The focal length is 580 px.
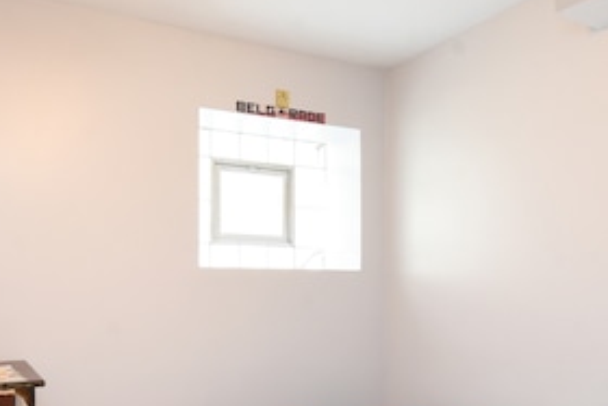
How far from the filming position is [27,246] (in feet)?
8.04

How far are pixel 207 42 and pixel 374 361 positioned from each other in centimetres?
198

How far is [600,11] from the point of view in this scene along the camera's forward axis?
7.93ft

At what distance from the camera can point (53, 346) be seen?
96.2 inches

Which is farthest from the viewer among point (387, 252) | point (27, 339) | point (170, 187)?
point (387, 252)

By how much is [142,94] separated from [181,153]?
1.06 ft

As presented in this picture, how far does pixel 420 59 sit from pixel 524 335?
1.61m

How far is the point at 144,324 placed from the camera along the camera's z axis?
267 centimetres

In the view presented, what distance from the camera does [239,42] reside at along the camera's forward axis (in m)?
3.14

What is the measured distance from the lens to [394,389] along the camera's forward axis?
131 inches

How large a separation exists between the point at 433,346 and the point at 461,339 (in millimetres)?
207

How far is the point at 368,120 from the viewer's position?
3.57m

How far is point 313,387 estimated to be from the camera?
3.13m

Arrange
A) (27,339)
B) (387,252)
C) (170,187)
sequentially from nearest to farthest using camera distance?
(27,339) → (170,187) → (387,252)

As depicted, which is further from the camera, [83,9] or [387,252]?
[387,252]

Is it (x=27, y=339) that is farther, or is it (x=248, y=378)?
(x=248, y=378)

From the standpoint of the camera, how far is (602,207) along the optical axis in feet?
8.05

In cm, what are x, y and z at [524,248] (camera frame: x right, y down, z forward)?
(97, 23, 273)

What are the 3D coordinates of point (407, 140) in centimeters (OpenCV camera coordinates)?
(56, -33, 346)

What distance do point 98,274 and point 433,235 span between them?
1750 mm

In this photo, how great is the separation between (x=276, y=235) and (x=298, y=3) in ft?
3.97

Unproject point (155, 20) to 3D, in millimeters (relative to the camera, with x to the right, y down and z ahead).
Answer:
(-731, -849, 2895)
